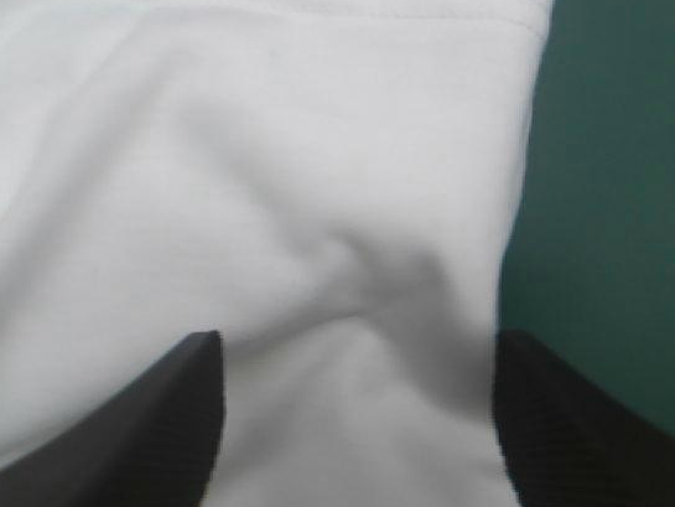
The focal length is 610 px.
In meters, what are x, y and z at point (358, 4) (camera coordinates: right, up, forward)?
(0.006, 0.068, 0.163)

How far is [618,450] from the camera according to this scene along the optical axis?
79 mm

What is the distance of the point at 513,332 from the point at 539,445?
0.93 inches

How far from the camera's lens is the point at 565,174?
174mm

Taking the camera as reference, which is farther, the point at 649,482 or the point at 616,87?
the point at 616,87

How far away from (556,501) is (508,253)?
0.09 meters

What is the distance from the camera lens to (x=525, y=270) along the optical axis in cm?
17.8

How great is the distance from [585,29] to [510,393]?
0.11 metres

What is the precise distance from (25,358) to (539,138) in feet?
0.48

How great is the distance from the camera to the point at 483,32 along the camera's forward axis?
160 millimetres

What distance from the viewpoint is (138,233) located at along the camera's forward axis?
153 mm

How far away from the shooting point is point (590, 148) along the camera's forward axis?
0.17 m

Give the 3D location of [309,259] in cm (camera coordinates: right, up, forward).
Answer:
(-0.7, -0.2, 15.2)

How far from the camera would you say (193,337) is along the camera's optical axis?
4.61 inches

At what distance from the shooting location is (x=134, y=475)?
0.268ft

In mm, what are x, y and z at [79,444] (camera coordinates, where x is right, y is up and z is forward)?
(-33, -25, 82)

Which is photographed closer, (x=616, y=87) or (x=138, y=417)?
(x=138, y=417)

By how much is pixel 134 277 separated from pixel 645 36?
15.2 cm

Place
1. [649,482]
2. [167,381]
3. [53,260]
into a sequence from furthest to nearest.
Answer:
[53,260] → [167,381] → [649,482]

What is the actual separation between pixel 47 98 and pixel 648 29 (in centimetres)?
16.3

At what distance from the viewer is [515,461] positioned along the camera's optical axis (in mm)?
111

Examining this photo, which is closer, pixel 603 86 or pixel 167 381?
pixel 167 381

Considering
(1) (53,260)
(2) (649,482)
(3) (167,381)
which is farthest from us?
(1) (53,260)
